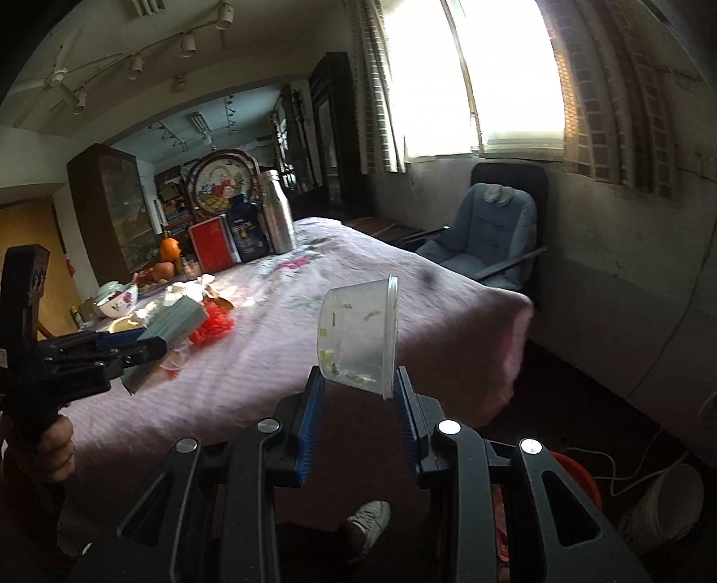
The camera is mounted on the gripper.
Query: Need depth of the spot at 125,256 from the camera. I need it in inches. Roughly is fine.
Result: 76 inches
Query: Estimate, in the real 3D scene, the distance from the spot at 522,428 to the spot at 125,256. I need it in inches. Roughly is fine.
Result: 127 inches
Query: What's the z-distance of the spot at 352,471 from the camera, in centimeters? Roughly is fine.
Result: 27 centimeters
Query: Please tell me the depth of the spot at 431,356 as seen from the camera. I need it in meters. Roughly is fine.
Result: 0.26 meters
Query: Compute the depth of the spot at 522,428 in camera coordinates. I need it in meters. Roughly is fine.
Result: 0.85 meters
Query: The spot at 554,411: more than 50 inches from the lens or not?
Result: no
